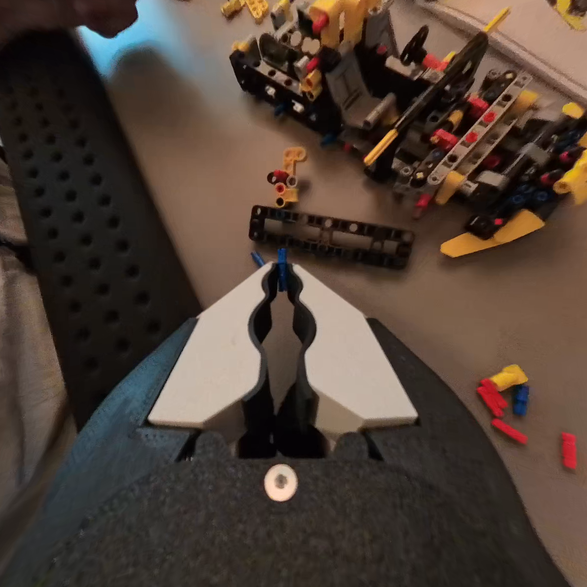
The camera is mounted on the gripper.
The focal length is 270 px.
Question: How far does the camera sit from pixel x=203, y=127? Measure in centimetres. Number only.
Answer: 22.5

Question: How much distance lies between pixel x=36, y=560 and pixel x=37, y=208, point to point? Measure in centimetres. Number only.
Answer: 25.0

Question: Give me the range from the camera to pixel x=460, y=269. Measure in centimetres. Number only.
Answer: 16.8

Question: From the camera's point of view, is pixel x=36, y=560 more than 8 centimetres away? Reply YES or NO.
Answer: NO

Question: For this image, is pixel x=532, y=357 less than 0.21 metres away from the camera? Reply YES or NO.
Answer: YES

